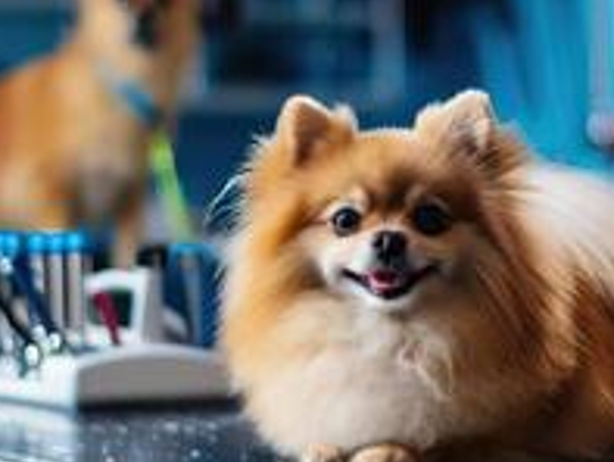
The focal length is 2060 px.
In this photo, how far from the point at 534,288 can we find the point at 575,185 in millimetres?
99

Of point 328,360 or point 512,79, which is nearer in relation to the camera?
point 328,360

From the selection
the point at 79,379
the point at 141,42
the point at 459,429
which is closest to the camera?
the point at 459,429

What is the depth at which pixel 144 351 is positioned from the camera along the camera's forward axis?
5.95 feet

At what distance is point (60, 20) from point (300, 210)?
2515mm

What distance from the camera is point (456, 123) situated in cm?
124

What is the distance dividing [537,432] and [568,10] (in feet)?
8.38

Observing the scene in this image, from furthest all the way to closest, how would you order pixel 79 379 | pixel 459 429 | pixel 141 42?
pixel 141 42 > pixel 79 379 > pixel 459 429

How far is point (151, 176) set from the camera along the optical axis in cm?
353

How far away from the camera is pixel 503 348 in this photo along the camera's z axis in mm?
1198

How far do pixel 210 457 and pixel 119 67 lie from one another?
2.15 m

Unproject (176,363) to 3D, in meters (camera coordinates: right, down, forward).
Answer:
(-0.12, 0.12, 1.83)

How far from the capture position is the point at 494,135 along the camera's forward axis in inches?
49.1

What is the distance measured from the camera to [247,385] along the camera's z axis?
1.33 m

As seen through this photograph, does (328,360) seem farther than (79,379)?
No

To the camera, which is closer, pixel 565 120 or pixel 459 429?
pixel 459 429

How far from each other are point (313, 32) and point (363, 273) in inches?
106

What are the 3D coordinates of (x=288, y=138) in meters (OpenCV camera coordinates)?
(-0.01, -0.06, 1.26)

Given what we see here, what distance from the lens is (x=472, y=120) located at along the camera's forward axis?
4.08 ft

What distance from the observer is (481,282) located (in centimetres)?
119

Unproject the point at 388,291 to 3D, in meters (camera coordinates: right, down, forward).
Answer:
(0.05, 0.03, 1.19)

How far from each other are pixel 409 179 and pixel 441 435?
0.49 ft

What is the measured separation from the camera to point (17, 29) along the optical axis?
12.0 ft
